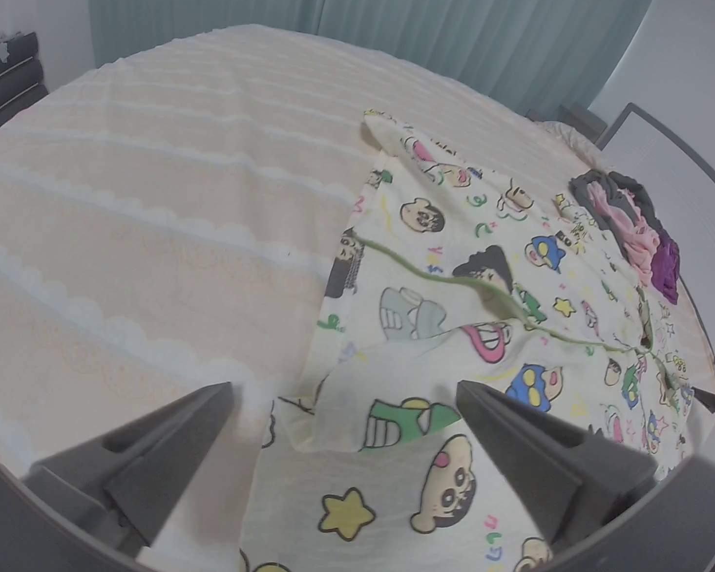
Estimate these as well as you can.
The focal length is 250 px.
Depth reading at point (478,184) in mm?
236

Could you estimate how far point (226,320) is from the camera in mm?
118

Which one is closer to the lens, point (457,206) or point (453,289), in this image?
point (453,289)

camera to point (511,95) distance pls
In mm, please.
1097

